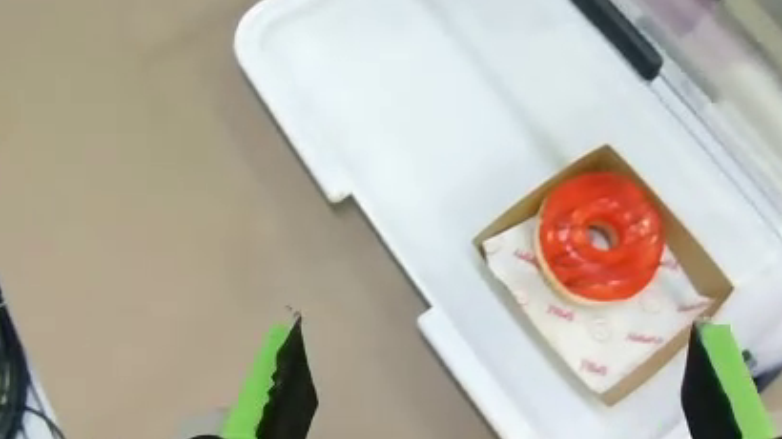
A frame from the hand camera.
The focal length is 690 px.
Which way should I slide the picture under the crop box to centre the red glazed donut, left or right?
Left
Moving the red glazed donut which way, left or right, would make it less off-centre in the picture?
Left
